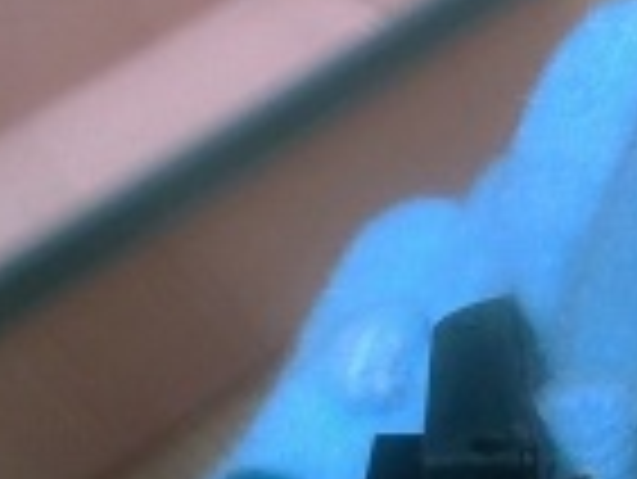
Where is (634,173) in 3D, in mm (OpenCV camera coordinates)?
(26, -5, 79)

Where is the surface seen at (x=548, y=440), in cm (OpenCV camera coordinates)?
(1.9, 1.6, 7.8)

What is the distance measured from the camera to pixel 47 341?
23.6 cm

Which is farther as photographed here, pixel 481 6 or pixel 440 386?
pixel 481 6

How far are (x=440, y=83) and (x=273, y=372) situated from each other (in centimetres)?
9.7

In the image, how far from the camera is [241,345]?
0.913 feet

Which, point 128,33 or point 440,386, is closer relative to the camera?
point 440,386

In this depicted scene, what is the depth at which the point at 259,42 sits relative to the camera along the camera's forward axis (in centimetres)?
40.8

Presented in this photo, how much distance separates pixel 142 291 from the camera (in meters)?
0.24

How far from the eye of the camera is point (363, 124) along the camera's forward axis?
0.837 feet

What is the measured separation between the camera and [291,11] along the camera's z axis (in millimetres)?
416

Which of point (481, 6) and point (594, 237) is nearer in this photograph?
point (594, 237)

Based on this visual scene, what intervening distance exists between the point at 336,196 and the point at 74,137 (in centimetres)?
16.4

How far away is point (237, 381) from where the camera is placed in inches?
11.28

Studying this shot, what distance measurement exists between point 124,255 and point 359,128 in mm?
66

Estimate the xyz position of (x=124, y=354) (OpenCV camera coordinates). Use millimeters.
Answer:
(-47, 29, 253)

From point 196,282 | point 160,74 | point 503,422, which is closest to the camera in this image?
point 503,422

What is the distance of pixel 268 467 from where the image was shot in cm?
9.3

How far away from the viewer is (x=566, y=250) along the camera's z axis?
8.4 centimetres

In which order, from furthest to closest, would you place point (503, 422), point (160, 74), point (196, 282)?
point (160, 74)
point (196, 282)
point (503, 422)

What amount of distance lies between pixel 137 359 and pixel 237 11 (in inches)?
8.29

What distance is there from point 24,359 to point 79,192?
14.5 cm
